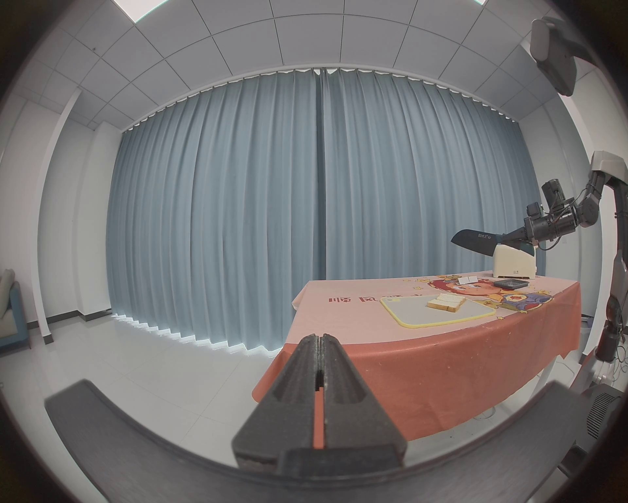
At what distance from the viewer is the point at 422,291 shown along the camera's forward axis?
518 millimetres

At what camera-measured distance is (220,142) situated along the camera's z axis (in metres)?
1.340

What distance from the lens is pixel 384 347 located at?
0.226 meters

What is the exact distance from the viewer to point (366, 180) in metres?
1.297

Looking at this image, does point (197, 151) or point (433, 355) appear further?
point (197, 151)

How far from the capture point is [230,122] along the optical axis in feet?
4.330

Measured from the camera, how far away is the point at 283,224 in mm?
1307

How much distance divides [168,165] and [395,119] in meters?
2.343

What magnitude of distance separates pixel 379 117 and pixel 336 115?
1.350ft

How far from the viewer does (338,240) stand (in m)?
1.303

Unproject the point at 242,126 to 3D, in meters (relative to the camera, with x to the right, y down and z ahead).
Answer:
(-0.666, -1.168, 1.319)

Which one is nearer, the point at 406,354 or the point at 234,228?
the point at 406,354

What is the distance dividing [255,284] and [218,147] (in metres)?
1.328

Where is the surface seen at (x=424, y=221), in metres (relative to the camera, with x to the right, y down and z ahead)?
(0.919, -0.242, 1.251)

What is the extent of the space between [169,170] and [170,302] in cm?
136.8

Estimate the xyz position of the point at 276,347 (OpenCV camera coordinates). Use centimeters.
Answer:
(-32.2, 86.3, 136.4)

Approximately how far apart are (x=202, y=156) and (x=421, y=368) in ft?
6.546

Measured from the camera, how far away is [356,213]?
50.61 inches

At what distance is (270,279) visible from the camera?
52.39 inches

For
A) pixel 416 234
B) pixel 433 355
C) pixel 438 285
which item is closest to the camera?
pixel 433 355

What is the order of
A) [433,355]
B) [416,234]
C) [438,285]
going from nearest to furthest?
[433,355] → [438,285] → [416,234]

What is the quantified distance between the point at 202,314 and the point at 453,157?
2834mm

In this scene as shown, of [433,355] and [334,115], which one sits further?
[334,115]
